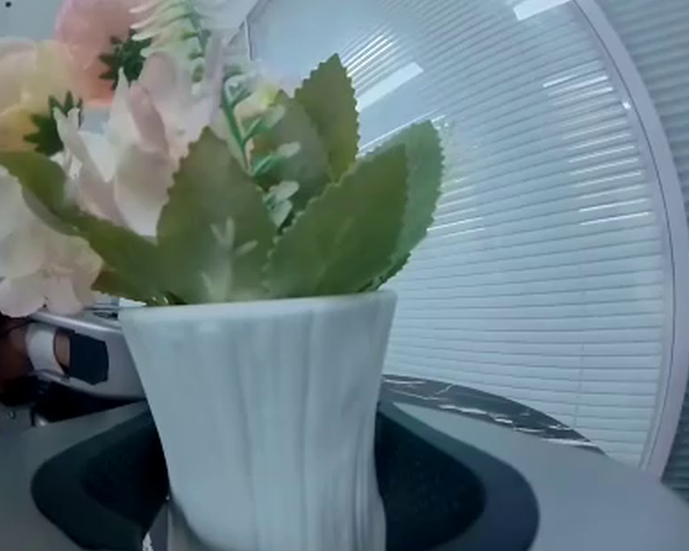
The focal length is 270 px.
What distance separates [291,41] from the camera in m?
0.860

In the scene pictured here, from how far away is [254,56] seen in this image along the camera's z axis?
0.988 metres

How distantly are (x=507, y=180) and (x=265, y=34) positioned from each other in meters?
1.205

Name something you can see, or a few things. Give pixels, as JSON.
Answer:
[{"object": "white vase", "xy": [268, 435]}]

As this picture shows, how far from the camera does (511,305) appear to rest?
562mm

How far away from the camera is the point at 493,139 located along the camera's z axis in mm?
597

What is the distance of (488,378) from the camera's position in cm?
57.2

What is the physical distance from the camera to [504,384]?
55.3 cm

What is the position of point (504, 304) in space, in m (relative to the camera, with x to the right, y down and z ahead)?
(0.349, 0.060, 0.569)

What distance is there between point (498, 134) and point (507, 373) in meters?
0.541

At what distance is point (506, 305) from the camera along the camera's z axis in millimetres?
567

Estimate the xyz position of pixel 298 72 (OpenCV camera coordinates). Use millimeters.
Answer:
(-132, -740, 837)

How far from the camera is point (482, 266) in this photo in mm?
595
